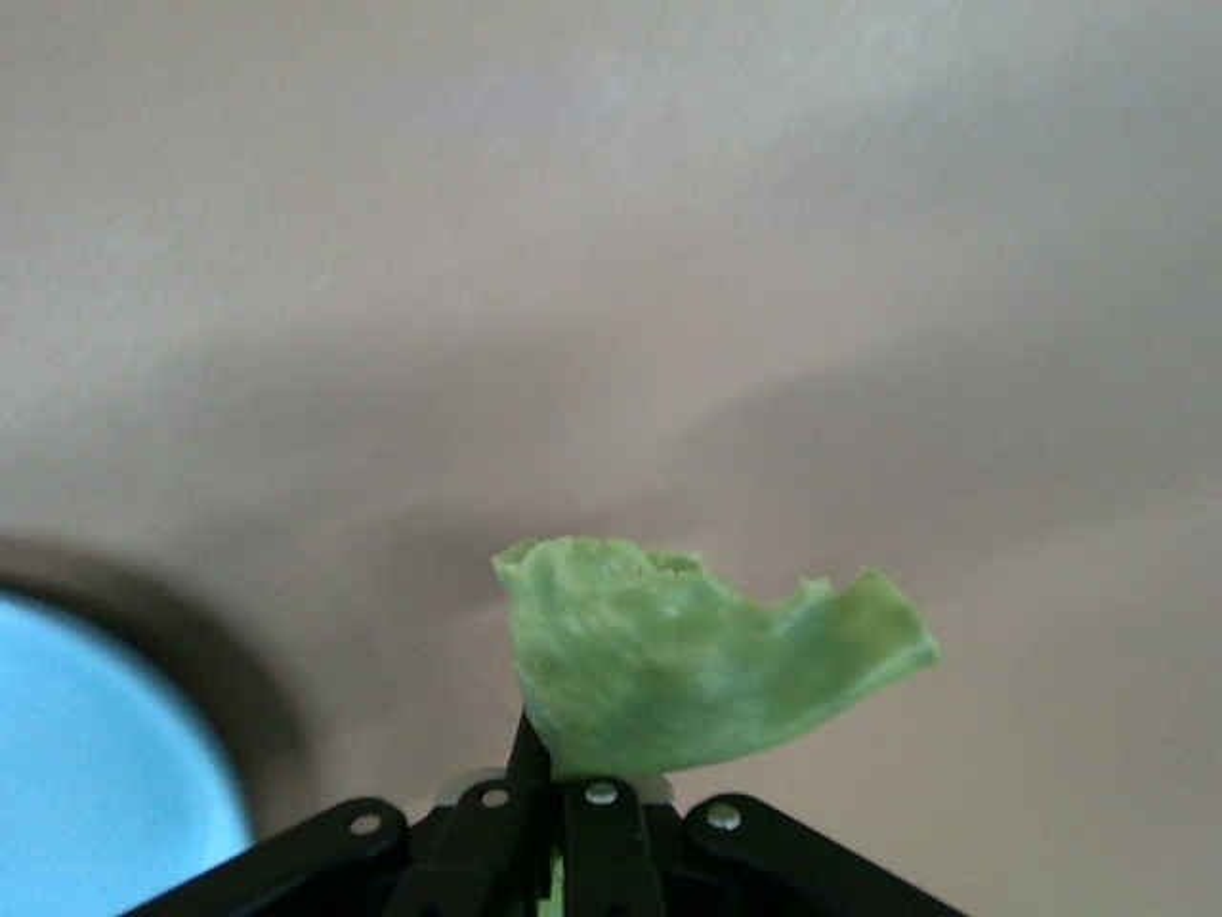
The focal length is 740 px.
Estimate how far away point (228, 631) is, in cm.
24.1
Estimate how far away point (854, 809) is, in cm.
28.1
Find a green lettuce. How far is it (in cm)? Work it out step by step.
Location: (652, 669)
Edges: (515, 672), (901, 595)
Apparent size = √((901 − 515)² + (672 − 595)²) = 394 px
Actual size ≈ 7.8 cm
Depth = focal length × actual size ÷ apparent size = 740 × 7.8 ÷ 394 = 14.6 cm
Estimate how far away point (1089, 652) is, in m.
0.27
